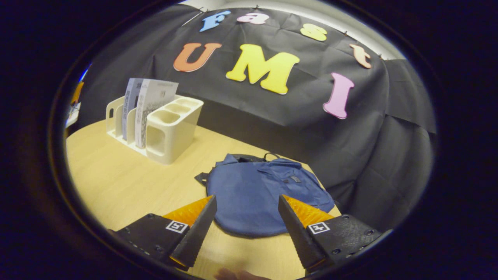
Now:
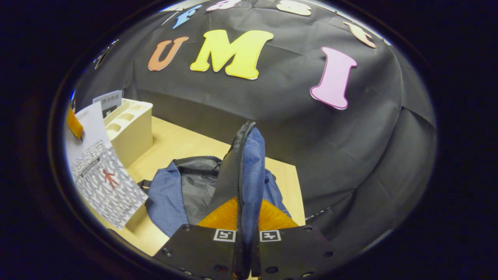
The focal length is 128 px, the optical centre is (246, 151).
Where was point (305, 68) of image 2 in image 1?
[320, 89]
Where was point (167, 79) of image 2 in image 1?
[198, 82]
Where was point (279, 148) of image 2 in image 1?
[298, 149]
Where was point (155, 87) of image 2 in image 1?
[181, 88]
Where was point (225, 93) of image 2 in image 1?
[260, 103]
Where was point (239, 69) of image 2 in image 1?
[273, 85]
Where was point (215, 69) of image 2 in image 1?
[252, 81]
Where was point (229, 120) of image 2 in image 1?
[261, 125]
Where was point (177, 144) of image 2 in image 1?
[214, 143]
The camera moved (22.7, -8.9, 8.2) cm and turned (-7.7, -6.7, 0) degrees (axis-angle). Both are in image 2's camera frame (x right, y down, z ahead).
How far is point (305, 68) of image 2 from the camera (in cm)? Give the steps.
In image 1: (320, 89)
Lens distortion: too large to triangulate
Estimated depth ≈ 33.1 cm
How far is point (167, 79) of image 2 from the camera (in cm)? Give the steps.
In image 1: (198, 82)
Lens distortion: too large to triangulate
Estimated depth ≈ 50.4 cm
